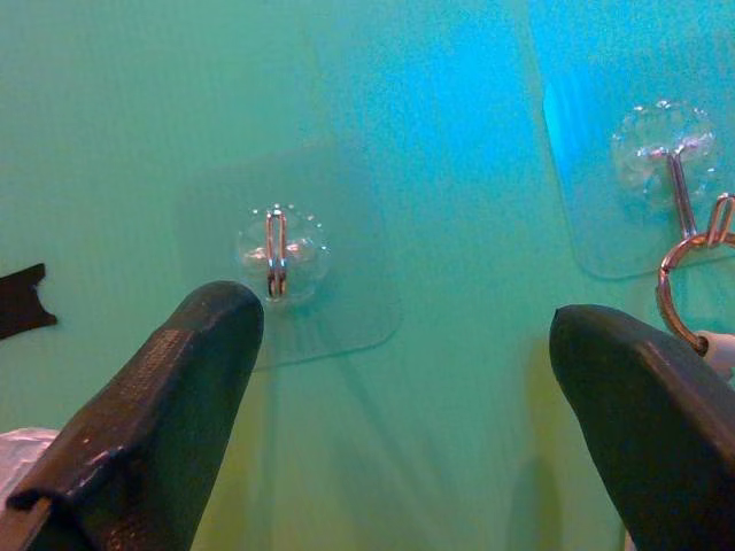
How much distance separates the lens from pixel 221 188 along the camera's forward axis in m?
0.129

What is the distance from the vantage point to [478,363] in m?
0.122

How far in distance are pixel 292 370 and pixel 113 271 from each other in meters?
0.059

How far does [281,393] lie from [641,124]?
0.117m

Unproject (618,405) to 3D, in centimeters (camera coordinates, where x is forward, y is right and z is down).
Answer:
(7.8, 4.1, 2.2)

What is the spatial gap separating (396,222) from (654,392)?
2.87 inches

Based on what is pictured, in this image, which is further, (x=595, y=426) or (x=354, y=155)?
(x=354, y=155)

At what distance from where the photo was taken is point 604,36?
120mm

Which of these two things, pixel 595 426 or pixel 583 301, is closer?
pixel 595 426

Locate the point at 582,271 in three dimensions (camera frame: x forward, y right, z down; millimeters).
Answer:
(120, 54, -1)

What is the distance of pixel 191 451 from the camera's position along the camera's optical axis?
70 mm

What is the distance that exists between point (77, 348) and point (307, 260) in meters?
0.071

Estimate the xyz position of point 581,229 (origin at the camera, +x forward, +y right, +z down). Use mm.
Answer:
(120, 54, -12)

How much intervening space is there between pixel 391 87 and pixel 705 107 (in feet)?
0.262

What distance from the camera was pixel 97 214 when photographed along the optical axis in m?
0.132

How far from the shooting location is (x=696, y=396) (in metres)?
0.063

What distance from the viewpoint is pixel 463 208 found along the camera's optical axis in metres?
0.123

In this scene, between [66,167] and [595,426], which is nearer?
[595,426]

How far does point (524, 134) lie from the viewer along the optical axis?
12.2cm

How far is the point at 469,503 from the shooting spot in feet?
0.402

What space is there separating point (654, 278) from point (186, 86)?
135 mm
